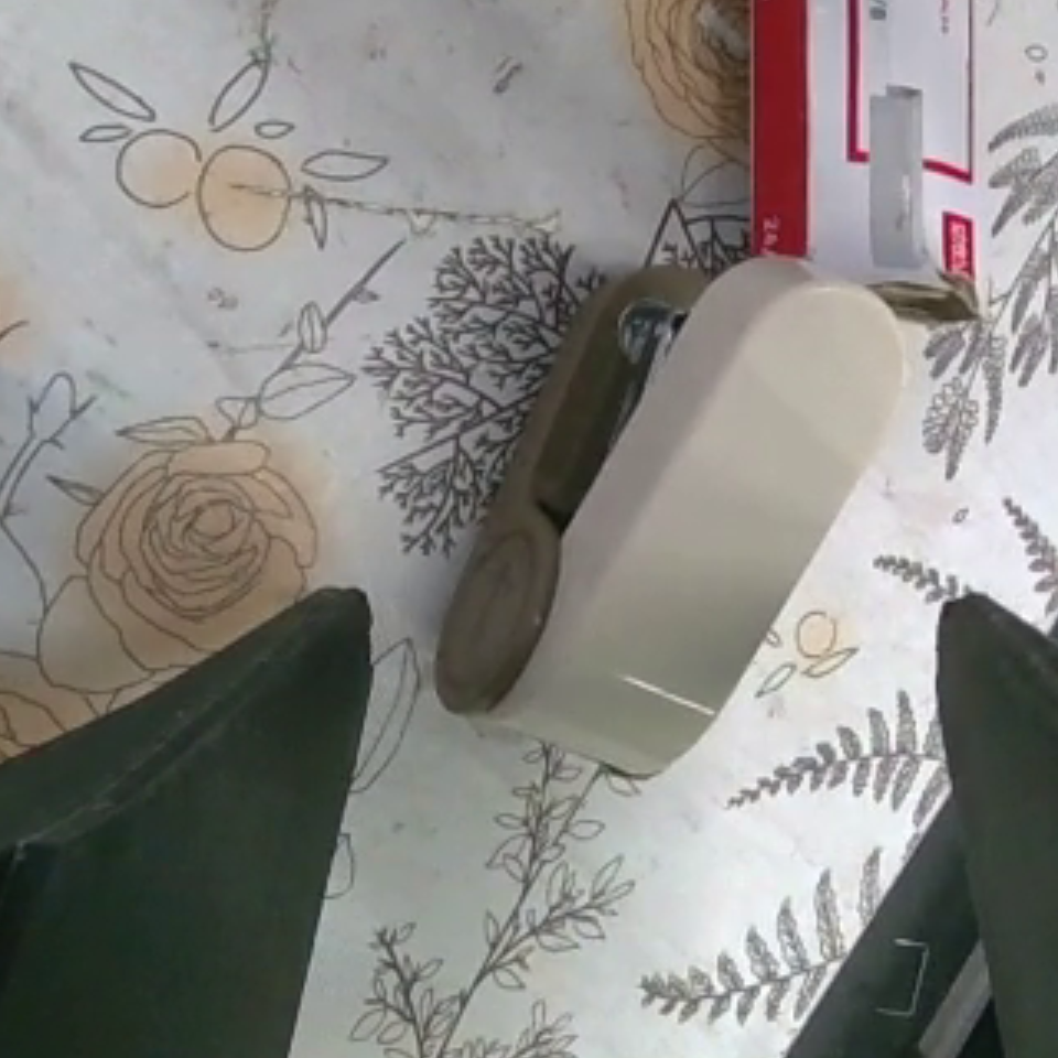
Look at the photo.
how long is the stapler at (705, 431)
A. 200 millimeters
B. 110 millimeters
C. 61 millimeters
C. 61 millimeters
